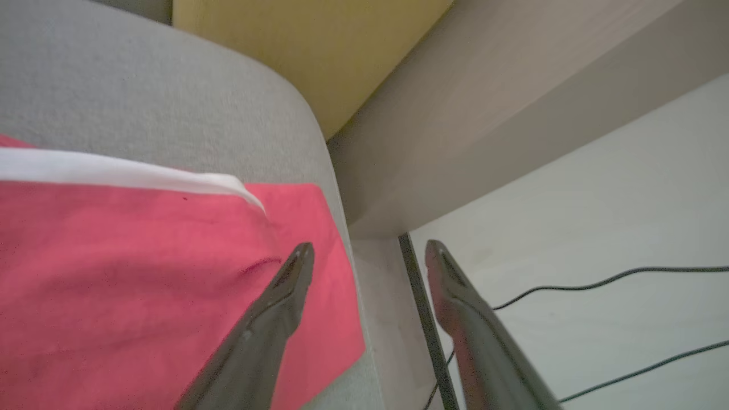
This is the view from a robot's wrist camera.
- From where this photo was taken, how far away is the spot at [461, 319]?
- about 3.0 inches
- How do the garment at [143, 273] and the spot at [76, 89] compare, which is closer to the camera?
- the garment at [143, 273]
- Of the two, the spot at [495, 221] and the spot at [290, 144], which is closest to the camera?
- the spot at [290, 144]
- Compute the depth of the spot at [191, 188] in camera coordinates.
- about 7.1 inches
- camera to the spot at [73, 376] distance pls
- about 4.5 inches
